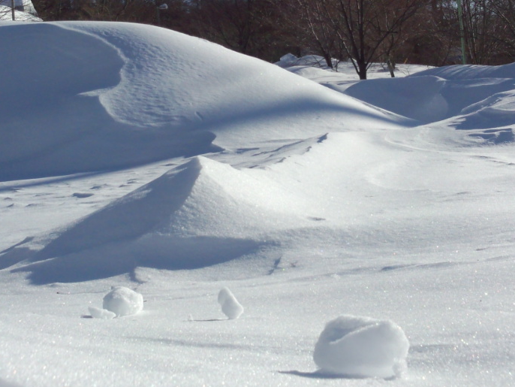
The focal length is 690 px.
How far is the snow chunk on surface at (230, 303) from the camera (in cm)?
179.4
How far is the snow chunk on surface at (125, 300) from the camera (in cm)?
191.2
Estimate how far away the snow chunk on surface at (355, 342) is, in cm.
112.1
